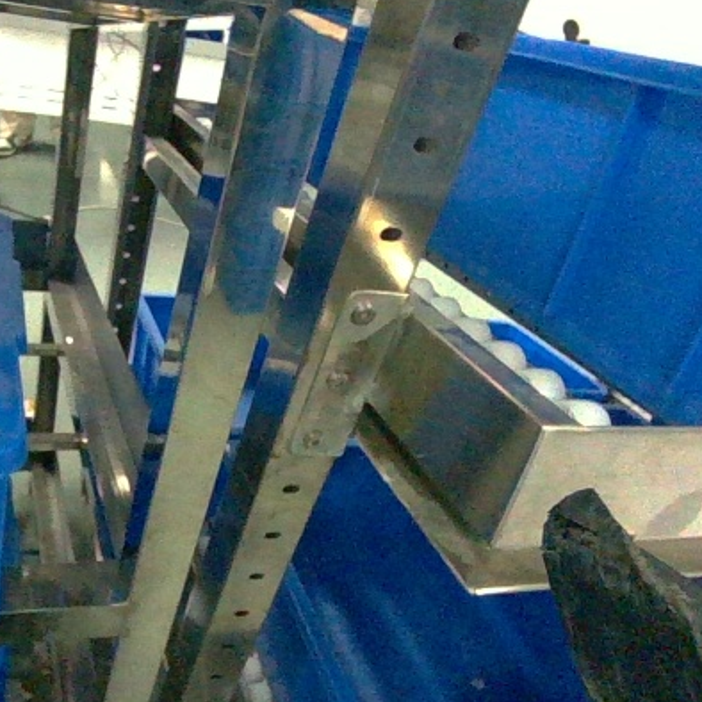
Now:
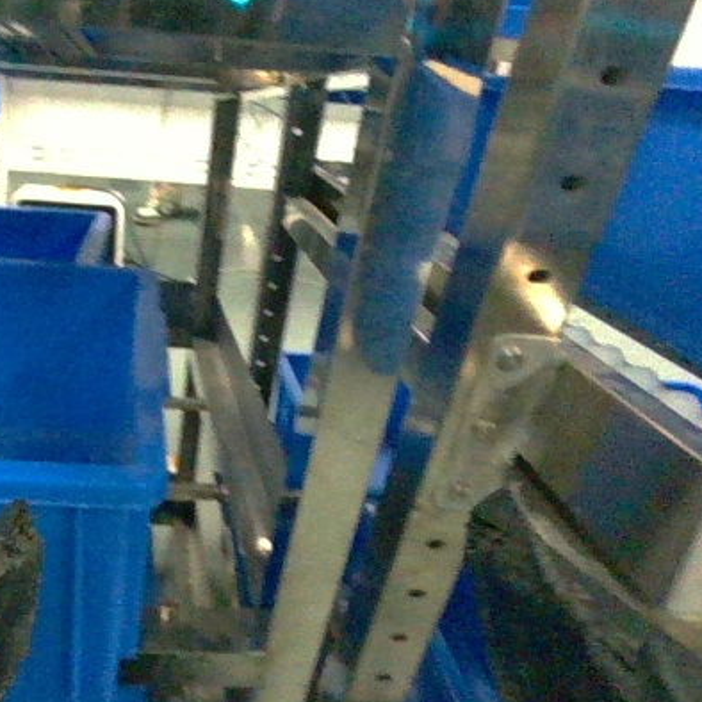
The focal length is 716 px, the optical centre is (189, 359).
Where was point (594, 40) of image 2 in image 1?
[449, 3]
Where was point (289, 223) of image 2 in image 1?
[147, 162]
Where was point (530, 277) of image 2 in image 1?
[382, 234]
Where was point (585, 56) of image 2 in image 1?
[440, 18]
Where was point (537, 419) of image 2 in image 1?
[385, 371]
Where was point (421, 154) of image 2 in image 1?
[285, 102]
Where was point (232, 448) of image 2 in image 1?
[91, 394]
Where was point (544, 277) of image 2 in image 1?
[395, 235]
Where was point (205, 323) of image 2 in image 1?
[62, 264]
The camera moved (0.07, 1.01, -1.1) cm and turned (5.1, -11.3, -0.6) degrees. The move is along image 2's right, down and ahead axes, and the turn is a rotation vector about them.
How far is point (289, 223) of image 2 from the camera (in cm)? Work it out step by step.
In image 1: (147, 162)
Lens distortion: small
With the camera's turn undone = (147, 162) rotated by (-5.1, 11.3, 0.6) degrees = (290, 228)
Disparity in y = 228 - 223 = 5 px, too small to triangulate
Estimated depth ≈ 97.1 cm
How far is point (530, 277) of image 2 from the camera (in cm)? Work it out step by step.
In image 1: (382, 234)
Lens distortion: small
With the camera's turn undone = (382, 234) rotated by (-5.1, 11.3, 0.6) degrees = (542, 295)
Disparity in y = 295 - 277 = 18 px
Pixels from centre = 295 - 359 = -64 px
Depth = (focal length · move down - pixels from centre · move ahead) / disparity = (716 · 1.01 - (-64) · (-1.1)) / 18 = (723.16 - 70.4) / 18 = 652.76 / 18 = 36.3 cm
